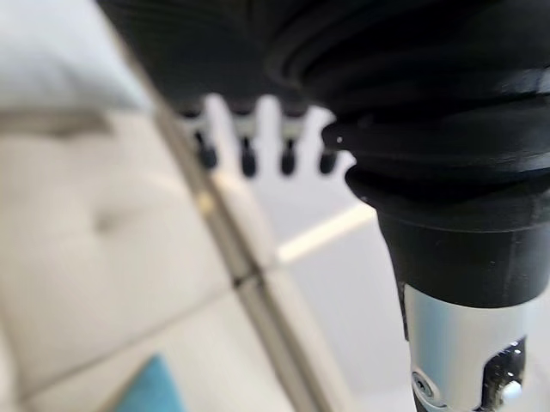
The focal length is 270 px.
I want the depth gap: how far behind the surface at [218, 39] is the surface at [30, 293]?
10.8 cm.
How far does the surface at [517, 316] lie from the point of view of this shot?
6.8 cm.
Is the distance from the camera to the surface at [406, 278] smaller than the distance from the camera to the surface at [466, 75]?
No.
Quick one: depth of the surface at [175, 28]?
6.7 cm.
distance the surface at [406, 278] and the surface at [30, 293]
22.8 cm.
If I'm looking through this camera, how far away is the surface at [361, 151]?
6.5 cm.
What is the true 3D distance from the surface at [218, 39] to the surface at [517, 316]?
10.4 cm.
